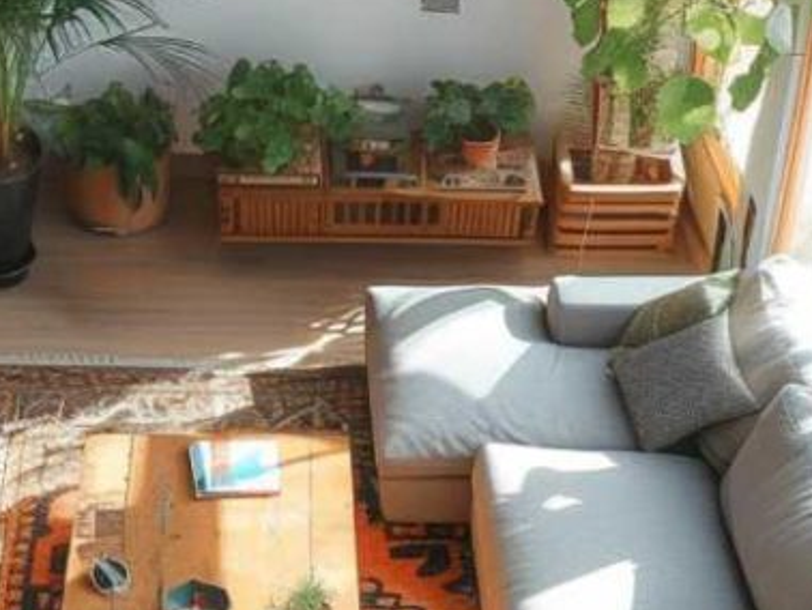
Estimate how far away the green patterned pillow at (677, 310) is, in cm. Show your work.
Endpoints: (618, 337), (737, 282)
True size ≈ 40.4 cm
Size in the image = sqrt((737 - 618)^2 + (337 - 282)^2) = 131 px
Focal length ≈ 1820 px
Distance = focal length * true size / size in the image = 1820 * 40.4 / 131 = 561.3 cm
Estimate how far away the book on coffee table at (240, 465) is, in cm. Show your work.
Endpoints: (189, 469), (281, 465)
True size ≈ 27.5 cm
Size in the image = sqrt((281 - 189)^2 + (469 - 465)^2) = 92 px
Distance = focal length * true size / size in the image = 1820 * 27.5 / 92 = 544.0 cm
